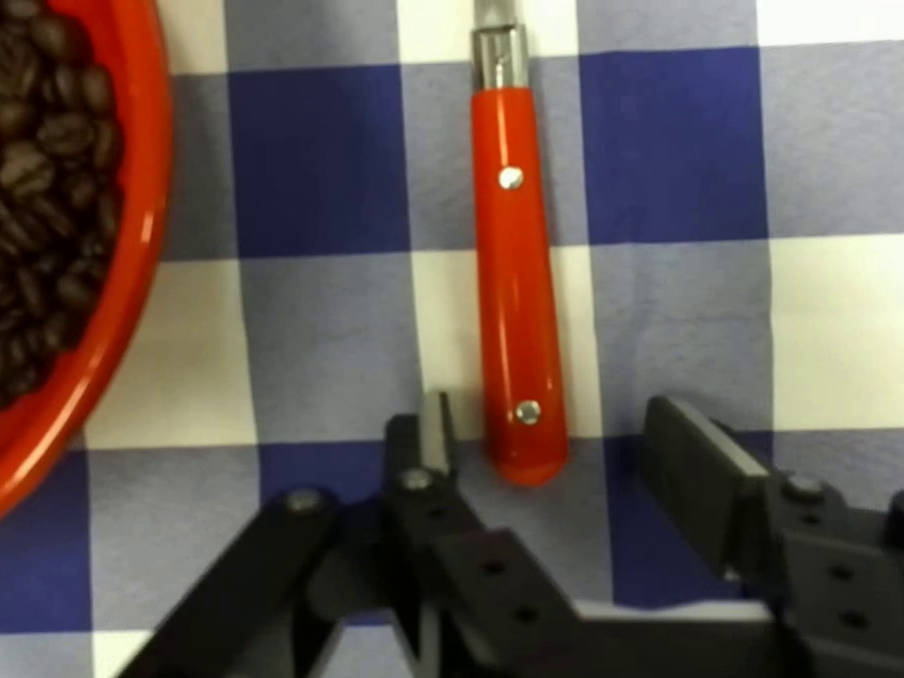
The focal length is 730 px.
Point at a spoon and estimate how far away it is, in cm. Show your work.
Pixel: (514, 270)
Endpoints: (477, 245), (548, 240)
Apparent span = sqrt((548 - 477)^2 + (245 - 240)^2) = 71 px
Physical span ≈ 1.5 cm
Distance = focal length * physical span / apparent span = 730 * 1.5 / 71 = 15.4 cm
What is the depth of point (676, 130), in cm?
16.5
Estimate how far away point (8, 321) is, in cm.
15.6
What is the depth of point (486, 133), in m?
0.157
